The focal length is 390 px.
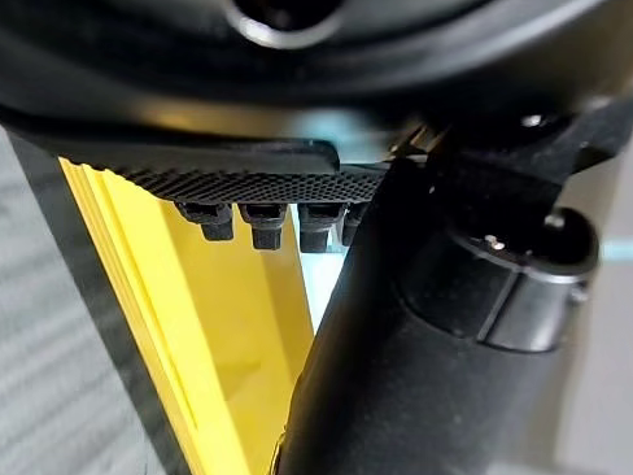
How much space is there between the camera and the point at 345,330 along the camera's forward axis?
0.216 feet

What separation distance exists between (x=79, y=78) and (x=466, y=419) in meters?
0.07

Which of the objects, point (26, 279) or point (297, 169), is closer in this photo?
point (297, 169)

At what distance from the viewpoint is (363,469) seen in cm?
6.6

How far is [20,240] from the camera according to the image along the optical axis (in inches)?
23.19

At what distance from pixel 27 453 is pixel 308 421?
2.497ft

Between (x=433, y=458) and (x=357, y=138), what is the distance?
5.4 centimetres

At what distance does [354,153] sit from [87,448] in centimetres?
84.1

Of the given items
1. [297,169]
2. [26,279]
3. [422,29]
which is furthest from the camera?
[26,279]

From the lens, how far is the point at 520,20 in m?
0.04

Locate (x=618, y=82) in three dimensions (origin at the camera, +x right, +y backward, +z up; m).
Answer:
(0.038, -0.052, 0.019)

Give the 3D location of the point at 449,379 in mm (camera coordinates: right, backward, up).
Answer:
(21, -60, -22)

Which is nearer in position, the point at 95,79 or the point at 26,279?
the point at 95,79

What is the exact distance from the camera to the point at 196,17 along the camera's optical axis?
46mm

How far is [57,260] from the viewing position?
638 millimetres

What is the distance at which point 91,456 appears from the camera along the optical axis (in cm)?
67.3

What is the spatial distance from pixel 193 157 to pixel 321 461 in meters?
0.06

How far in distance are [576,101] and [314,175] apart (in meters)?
0.05

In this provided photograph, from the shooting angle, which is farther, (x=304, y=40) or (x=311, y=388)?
(x=311, y=388)

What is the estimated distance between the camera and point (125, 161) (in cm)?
6.5

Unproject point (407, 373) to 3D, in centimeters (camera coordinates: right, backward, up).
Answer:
(1.4, -6.1, -2.1)

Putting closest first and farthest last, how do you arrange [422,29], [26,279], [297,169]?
[422,29] → [297,169] → [26,279]

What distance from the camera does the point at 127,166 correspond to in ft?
0.22
